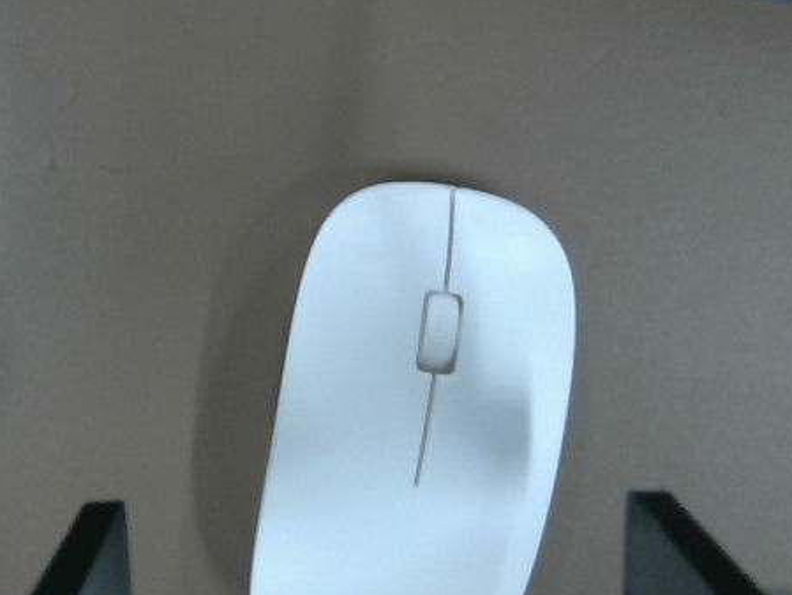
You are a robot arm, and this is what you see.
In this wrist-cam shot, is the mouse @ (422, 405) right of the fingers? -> yes
